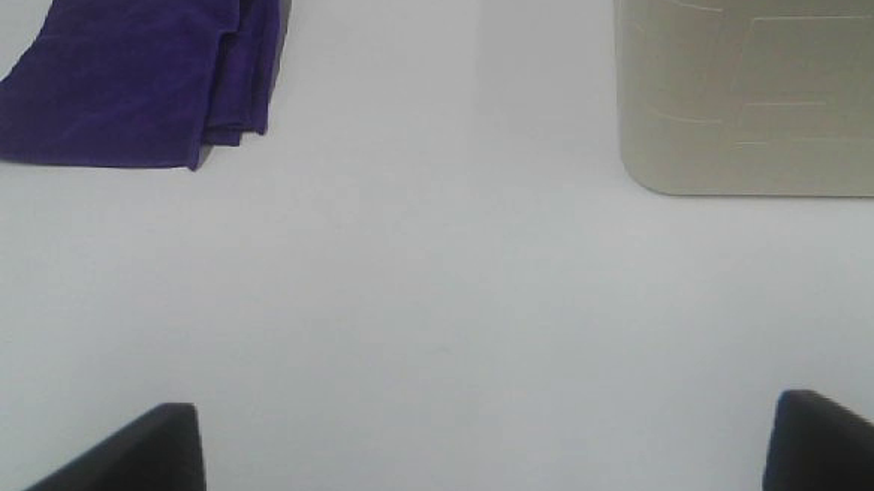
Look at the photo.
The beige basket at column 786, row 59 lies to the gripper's right.
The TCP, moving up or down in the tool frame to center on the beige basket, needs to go thirty-five millimetres up.
